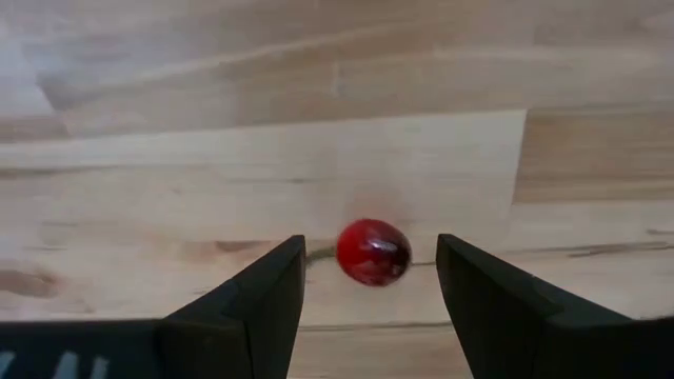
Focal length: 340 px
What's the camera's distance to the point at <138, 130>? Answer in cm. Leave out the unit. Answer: 10.9
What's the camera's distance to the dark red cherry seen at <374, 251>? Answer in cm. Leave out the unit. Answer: 10.5
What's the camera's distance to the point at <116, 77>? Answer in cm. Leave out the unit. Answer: 10.1
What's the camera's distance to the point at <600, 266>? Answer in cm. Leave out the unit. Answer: 12.3
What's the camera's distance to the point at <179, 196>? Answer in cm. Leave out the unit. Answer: 12.1
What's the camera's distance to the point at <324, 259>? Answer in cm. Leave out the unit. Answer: 13.1
